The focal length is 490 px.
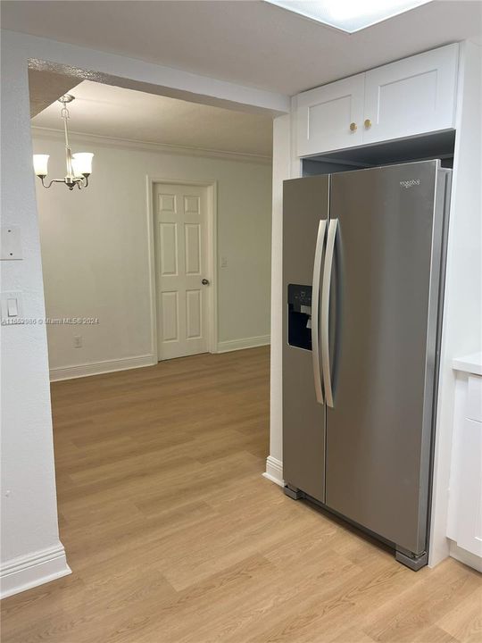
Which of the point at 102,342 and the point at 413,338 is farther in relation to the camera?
the point at 102,342

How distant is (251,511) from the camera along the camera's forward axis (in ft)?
8.69

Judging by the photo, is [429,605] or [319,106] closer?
[429,605]

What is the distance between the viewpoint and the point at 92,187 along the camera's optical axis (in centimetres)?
500

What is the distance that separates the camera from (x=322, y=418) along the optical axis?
8.07 feet

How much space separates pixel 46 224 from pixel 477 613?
4.52 m

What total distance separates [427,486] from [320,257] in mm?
1103

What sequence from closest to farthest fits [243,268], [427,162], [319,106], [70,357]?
[427,162], [319,106], [70,357], [243,268]

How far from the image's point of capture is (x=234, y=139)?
200 inches

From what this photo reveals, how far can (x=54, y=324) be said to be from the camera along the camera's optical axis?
4.95 meters

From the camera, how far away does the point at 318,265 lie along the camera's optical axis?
7.54 ft

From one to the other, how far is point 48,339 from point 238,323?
2410mm

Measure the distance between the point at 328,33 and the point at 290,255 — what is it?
3.37 feet

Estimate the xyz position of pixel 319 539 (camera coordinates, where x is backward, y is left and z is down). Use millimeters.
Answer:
(-2389, -382, 1055)

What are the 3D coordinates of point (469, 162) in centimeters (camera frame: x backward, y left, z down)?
(-199, -92, -64)

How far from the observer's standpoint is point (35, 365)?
1.98m

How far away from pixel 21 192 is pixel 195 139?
351cm

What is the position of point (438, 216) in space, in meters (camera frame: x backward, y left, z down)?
(-1.93, -0.77, -0.41)

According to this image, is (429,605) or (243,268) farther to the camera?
(243,268)

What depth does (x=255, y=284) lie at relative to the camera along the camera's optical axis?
6535 millimetres

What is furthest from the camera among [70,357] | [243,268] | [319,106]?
[243,268]

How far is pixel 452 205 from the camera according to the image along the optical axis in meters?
1.95

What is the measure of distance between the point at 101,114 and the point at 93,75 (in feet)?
7.16
